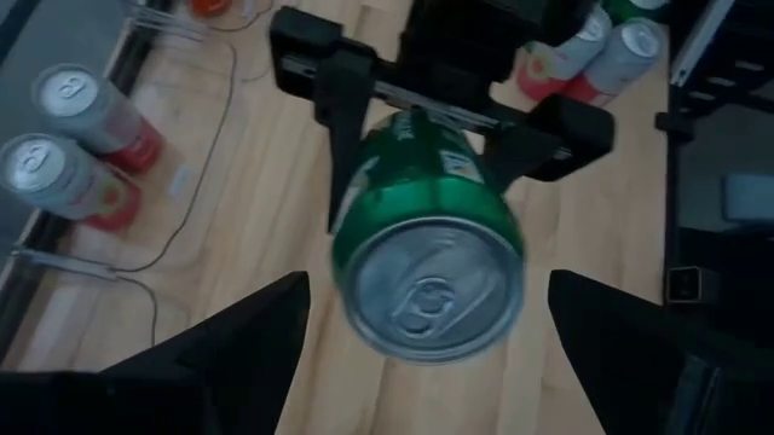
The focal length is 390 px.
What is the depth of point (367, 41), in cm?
54.7
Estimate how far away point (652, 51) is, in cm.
44.5
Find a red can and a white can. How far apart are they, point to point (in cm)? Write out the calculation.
Red can: pixel (57, 179), depth ≈ 33.3 cm
White can: pixel (635, 47), depth ≈ 44.4 cm
Offset across the image ≈ 59.1 cm
Depth offset = 44.4 - 33.3 = 11.1 cm
Distance = sqrt(offset across the image^2 + depth offset^2) = sqrt(59.1^2 + 11.1^2) = 60.1 cm
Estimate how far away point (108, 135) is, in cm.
37.4
